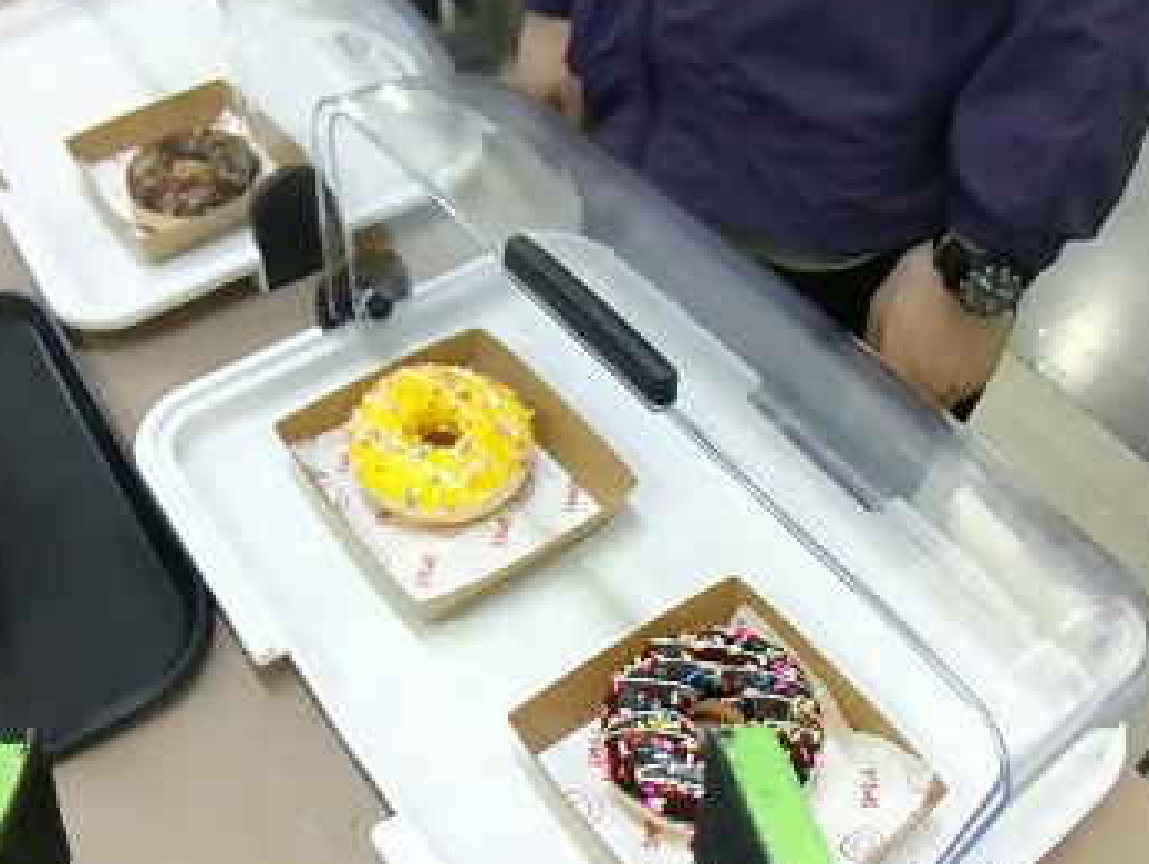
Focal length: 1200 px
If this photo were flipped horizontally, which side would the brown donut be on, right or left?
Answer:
Right.
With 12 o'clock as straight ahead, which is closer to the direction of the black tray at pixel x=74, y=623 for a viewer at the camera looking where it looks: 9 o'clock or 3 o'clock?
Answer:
9 o'clock.
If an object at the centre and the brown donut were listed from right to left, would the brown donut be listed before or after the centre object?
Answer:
After.
